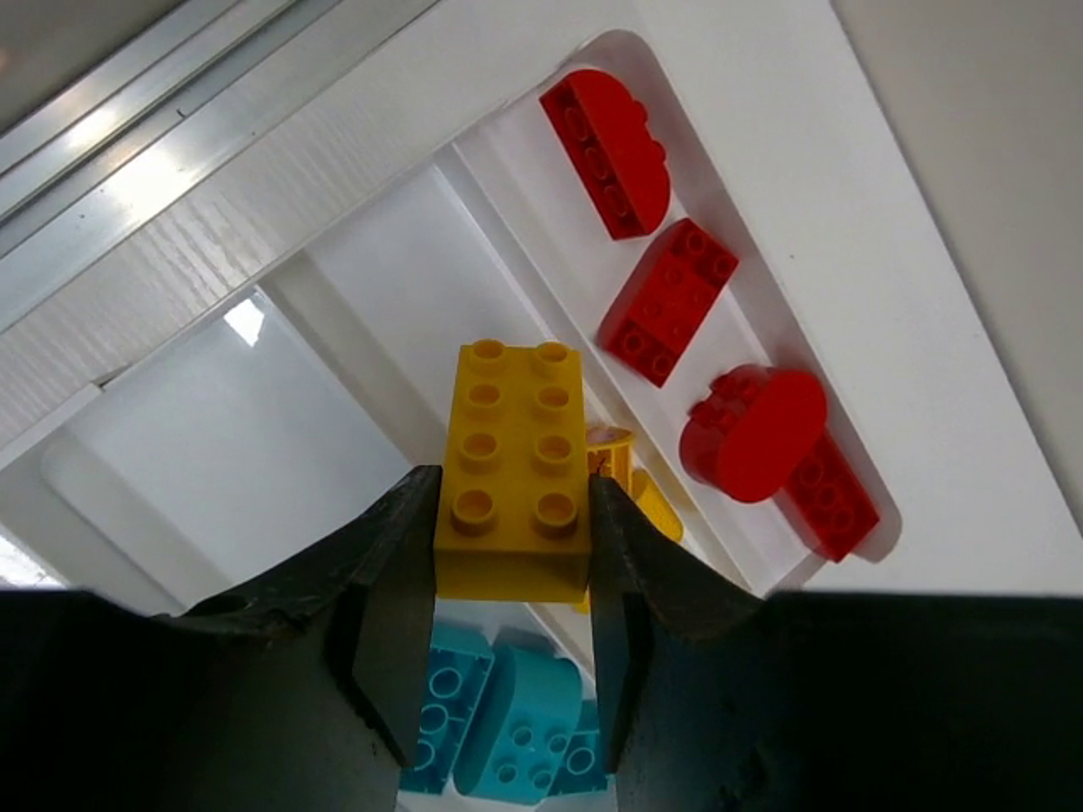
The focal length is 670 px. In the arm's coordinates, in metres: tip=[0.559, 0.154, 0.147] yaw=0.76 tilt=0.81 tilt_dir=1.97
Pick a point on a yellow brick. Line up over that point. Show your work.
Yellow brick: at (513, 525)
Where the gripper would land: (514, 486)
Offset right in the image ≈ -0.005 m
Offset up in the image ≈ -0.004 m
Image right, in the arm's axes = (cos(yaw), sin(yaw)) = (cos(0.76), sin(0.76)) = (0.725, 0.689)
Image up, in the arm's axes = (-sin(yaw), cos(yaw)) = (-0.689, 0.725)
Move = offset right × image right + offset up × image up = -0.005 × (0.725, 0.689) + (-0.004) × (-0.689, 0.725) = (-0.001, -0.006) m
New position = tip + move = (0.559, 0.154) + (-0.001, -0.006) = (0.558, 0.148) m
Distance to move = √((-0.001)² + (-0.006)²) = 0.006 m
Lined up before the move (within 0.02 m)? 0.006 < 0.02, so yes
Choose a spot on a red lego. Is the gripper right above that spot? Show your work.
Red lego: at (599, 122)
Where the gripper would land: (514, 486)
Offset right in the image ≈ 0.060 m
Offset up in the image ≈ 0.107 m
Image right, in the arm's axes = (cos(yaw), sin(yaw)) = (cos(0.76), sin(0.76)) = (0.725, 0.689)
Image up, in the arm's axes = (-sin(yaw), cos(yaw)) = (-0.689, 0.725)
Move = offset right × image right + offset up × image up = 0.060 × (0.725, 0.689) + 0.107 × (-0.689, 0.725) = (-0.030, 0.119) m
New position = tip + move = (0.559, 0.154) + (-0.030, 0.119) = (0.529, 0.273) m
Distance to move = √((-0.030)² + 0.119²) = 0.123 m
Lined up (within 0.02 m)? 0.123 ≥ 0.02, so no
